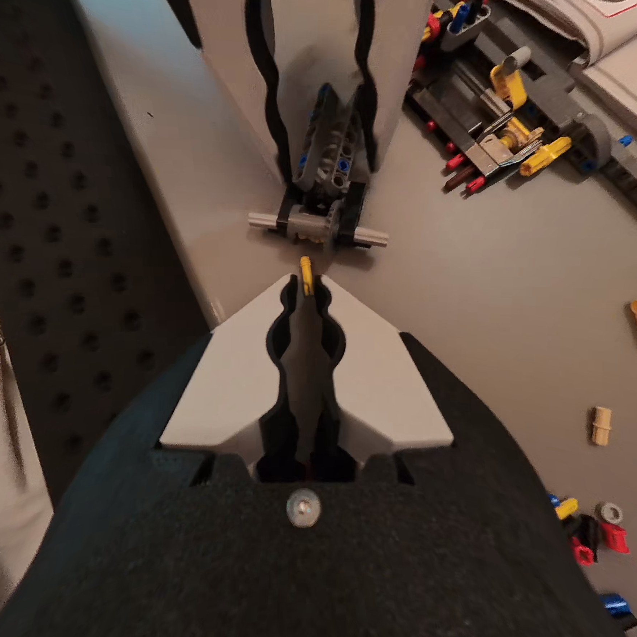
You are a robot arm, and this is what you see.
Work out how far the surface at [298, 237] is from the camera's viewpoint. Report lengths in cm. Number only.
14.8
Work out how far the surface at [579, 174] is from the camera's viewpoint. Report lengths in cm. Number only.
14.7
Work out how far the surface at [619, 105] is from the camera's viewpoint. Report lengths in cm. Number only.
14.4
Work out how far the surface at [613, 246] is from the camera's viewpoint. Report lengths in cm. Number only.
14.3
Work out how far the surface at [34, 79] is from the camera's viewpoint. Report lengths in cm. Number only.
15.9
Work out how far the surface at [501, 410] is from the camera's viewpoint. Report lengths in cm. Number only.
14.1
